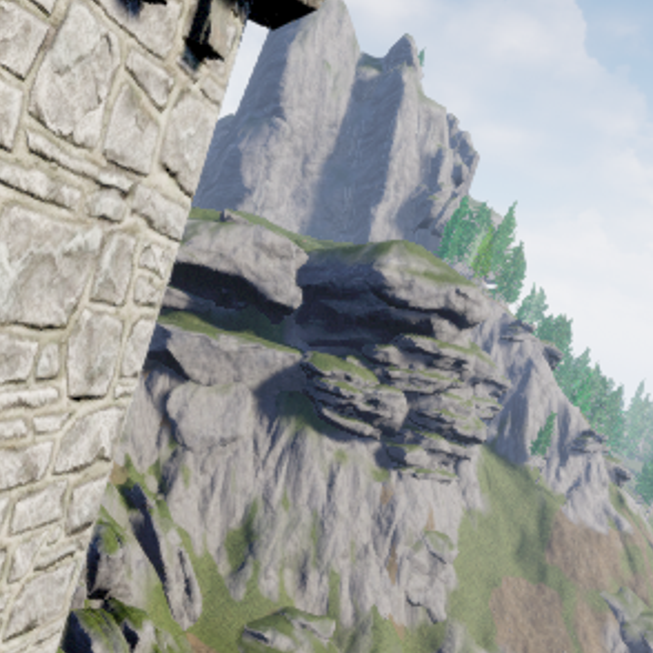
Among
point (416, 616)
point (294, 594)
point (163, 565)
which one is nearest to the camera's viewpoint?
point (163, 565)

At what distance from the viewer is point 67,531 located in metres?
5.84

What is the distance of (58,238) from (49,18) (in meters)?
1.39

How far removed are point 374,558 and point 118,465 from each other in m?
30.7

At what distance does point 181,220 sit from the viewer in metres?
6.06

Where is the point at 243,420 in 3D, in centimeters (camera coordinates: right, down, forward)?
(-996, 1054, 7970)

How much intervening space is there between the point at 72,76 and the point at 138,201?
1.31 meters

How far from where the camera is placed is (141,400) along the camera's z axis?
75469 mm

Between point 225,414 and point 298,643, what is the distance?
2394 cm

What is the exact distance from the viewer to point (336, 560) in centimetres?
7901

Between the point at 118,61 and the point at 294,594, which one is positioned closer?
the point at 118,61

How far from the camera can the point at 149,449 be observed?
7448 centimetres

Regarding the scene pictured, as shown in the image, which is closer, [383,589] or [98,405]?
[98,405]

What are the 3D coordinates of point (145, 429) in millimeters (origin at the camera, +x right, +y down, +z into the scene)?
(-19994, 11168, 74866)

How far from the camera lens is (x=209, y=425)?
254 ft

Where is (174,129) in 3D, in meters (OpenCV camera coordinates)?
(-1.24, -1.57, 5.48)

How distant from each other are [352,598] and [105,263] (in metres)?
78.6

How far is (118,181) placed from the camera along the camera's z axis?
4961mm

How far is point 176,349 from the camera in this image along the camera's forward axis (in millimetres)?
76880

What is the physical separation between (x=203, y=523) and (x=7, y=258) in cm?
7455

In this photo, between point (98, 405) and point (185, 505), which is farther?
point (185, 505)

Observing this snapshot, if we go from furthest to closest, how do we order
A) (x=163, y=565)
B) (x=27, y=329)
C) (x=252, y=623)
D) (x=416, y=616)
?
(x=416, y=616) > (x=252, y=623) > (x=163, y=565) > (x=27, y=329)

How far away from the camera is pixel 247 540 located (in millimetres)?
75908
